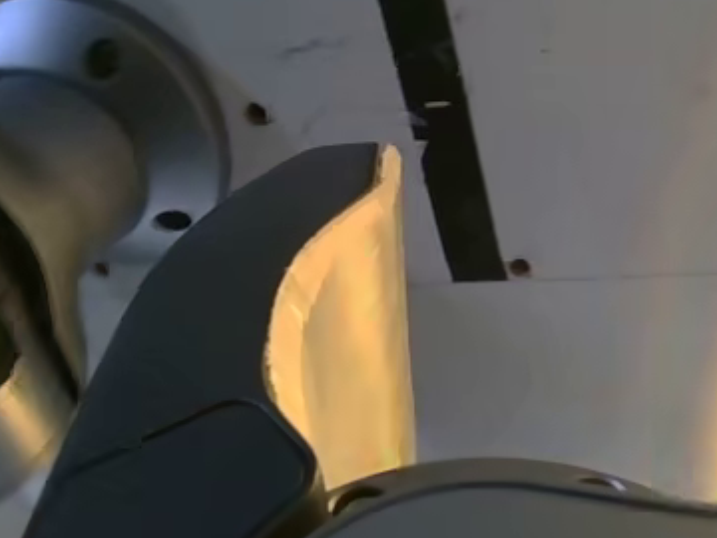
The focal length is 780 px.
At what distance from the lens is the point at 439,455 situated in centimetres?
34.0

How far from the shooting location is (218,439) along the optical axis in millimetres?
71

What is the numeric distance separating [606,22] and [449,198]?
0.08m

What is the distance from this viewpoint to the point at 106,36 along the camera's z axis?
0.827ft

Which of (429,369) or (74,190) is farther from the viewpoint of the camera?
(429,369)

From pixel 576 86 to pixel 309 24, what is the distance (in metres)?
0.08

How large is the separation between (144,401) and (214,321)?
0.01 m

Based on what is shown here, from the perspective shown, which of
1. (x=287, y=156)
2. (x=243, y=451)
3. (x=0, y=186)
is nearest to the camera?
(x=243, y=451)

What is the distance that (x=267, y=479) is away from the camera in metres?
0.07

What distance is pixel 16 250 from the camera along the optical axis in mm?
218

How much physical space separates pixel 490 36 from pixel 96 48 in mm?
130

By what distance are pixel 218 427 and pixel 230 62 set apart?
20.2cm

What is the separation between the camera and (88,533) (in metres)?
0.07

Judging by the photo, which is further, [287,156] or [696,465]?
[696,465]

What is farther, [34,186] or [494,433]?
[494,433]

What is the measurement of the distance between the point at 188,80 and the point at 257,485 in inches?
8.30

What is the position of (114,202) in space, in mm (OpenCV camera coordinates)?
(-80, -22, 259)

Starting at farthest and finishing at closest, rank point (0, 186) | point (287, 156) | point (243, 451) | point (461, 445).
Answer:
point (461, 445) → point (287, 156) → point (0, 186) → point (243, 451)

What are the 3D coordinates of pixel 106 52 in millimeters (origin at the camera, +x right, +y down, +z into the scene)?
(-83, -71, 256)

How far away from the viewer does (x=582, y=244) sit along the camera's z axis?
0.840 ft

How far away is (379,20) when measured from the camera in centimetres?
23.1

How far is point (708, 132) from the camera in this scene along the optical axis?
0.725 feet

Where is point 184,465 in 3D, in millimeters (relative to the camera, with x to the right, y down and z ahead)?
(-15, 17, 69)
